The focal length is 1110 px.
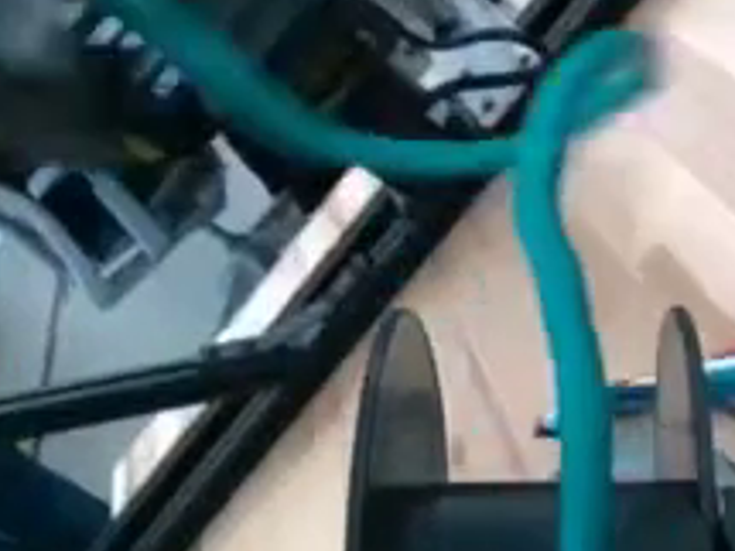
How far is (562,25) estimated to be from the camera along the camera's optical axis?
60.3 cm

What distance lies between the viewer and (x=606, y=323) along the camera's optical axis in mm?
456

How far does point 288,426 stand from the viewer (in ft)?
2.186

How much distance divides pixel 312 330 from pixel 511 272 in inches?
5.84

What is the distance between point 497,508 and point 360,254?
539mm

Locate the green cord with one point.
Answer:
[548, 248]

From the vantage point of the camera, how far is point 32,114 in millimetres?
236

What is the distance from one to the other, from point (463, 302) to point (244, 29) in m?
0.168

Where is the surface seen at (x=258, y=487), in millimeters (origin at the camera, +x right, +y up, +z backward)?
(-59, -122, -657)

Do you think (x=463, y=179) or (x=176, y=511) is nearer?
(x=463, y=179)

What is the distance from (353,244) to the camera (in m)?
0.672

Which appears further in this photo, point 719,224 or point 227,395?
point 227,395

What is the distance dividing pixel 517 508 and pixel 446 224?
516mm

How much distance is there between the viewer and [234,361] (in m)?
0.654

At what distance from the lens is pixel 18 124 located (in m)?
0.235

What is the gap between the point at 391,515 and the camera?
0.117m

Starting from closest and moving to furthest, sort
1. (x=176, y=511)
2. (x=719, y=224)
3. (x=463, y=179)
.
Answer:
(x=719, y=224) < (x=463, y=179) < (x=176, y=511)

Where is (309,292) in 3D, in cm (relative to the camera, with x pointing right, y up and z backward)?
(-3.1, -1.1, -69.5)
